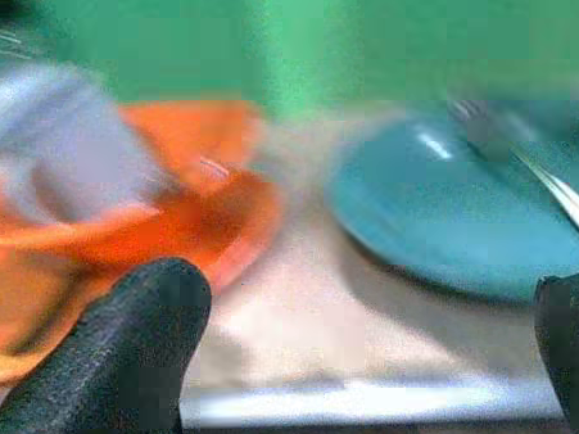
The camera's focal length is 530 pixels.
[request] which is deeper the table located at (298, 358) or the spot at (432, 184)
[reply] The spot at (432, 184)
[request] Range to the spot at (248, 402)? Use inches.
[reply] 8.9 inches
[request] The spot at (75, 275) and the spot at (239, 338): which of them is farther from the lens?
[reply] The spot at (75, 275)
[request] What's the distance from my viewpoint to the spot at (353, 252)? Use inches.
[reply] 11.6 inches
[request] Where along the depth axis is the spot at (134, 145), counting from the camera? Use inches.
[reply] 12.8 inches
[request] Between the table located at (298, 358) and the spot at (1, 338), what's the distance? Use inches.
[reply] 6.4 inches
[request] The spot at (1, 338) is less than 19 inches from camera, true?
[reply] Yes
